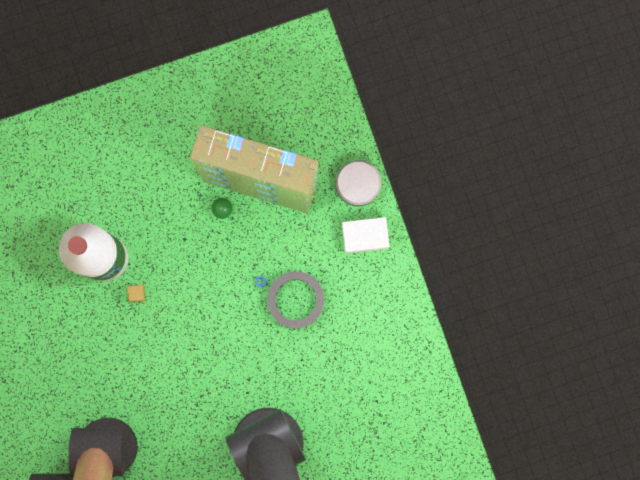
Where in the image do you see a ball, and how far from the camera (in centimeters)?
(221, 208), 250.6 centimeters

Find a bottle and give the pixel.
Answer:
(93, 252)

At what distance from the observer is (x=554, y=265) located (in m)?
3.42

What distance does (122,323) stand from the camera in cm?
252.6

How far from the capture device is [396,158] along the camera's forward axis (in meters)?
3.44

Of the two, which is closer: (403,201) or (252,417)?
(252,417)

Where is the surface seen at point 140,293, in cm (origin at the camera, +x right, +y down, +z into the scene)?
(-33.3, 9.9, 250.2)

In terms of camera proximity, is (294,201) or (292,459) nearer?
(292,459)

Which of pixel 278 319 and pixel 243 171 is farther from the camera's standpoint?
pixel 278 319

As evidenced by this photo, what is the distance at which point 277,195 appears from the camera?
2.39 m

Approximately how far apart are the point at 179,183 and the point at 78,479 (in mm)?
595

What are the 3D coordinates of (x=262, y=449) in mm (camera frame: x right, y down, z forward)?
(-96, 349, 2248)

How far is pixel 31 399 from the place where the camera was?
2.51 meters

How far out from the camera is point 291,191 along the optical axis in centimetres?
225.9

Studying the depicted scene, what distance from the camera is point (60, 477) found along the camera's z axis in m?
2.38

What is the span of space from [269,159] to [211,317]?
425 millimetres

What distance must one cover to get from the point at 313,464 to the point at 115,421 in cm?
37.4

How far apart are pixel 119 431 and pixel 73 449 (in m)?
0.09

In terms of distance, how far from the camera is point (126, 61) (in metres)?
3.45
